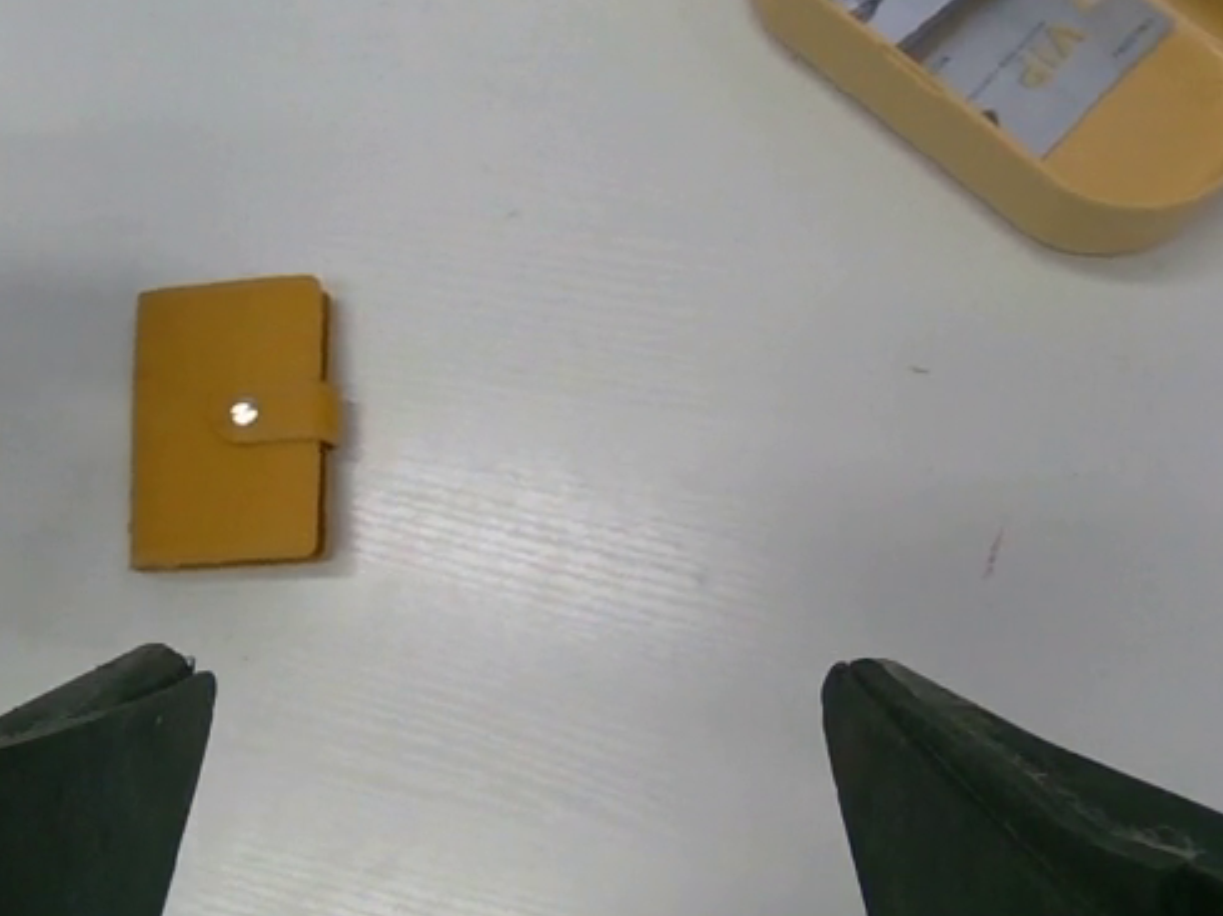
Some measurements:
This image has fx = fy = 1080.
Any idea how wide the card holder at pixel column 238, row 404 is? Reply in plain English. The card holder at pixel column 238, row 404: about 79 millimeters.
